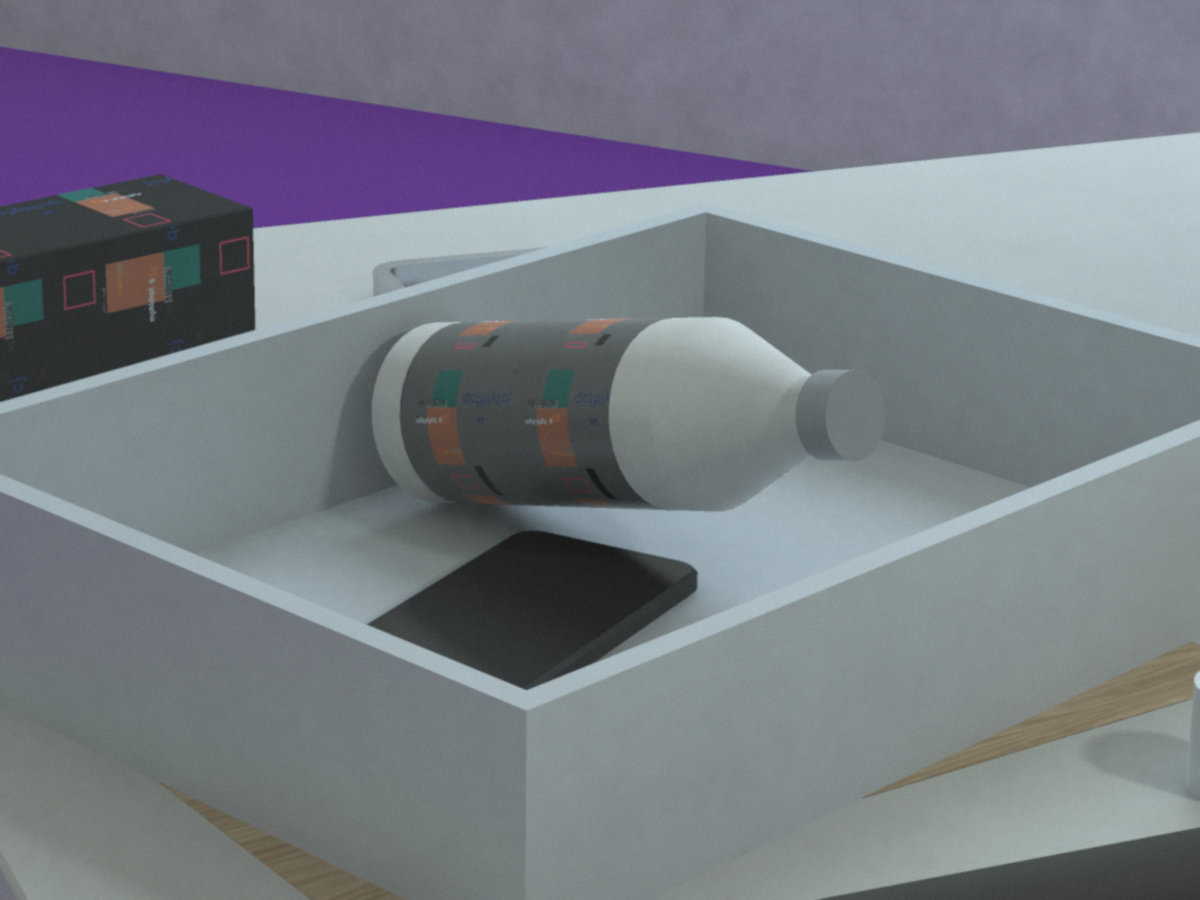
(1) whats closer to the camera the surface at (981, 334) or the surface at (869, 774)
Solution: The surface at (869, 774).
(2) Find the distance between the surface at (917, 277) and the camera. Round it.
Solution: ~1.3 meters.
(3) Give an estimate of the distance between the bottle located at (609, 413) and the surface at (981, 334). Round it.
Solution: ~0.2 meters.
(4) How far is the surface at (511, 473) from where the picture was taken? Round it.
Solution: ~1.2 meters.
